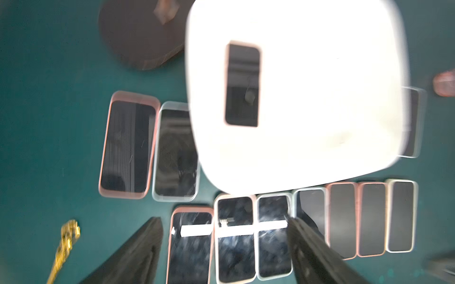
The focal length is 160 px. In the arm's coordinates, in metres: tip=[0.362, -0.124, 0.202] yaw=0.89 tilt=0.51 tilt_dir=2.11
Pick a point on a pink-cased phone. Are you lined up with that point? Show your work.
Pink-cased phone: pixel (122, 96)
Spot straight below the gripper: (207, 178)
Error right in the picture ≈ -0.134 m
Error up in the picture ≈ 0.115 m
Picture right, in the arm's axes = (cos(yaw), sin(yaw)) = (cos(0.89), sin(0.89)) = (0.629, 0.777)
Picture up, in the arm's axes = (-sin(yaw), cos(yaw)) = (-0.777, 0.629)
Move = error right × picture right + error up × picture up = -0.134 × (0.629, 0.777) + 0.115 × (-0.777, 0.629) = (-0.174, -0.032) m
Goal = tip + move = (0.362, -0.124) + (-0.174, -0.032) = (0.188, -0.156) m
Distance to move = √((-0.174)² + (-0.032)²) = 0.177 m
Lined up (within 0.02 m)? 0.177 ≥ 0.02, so no
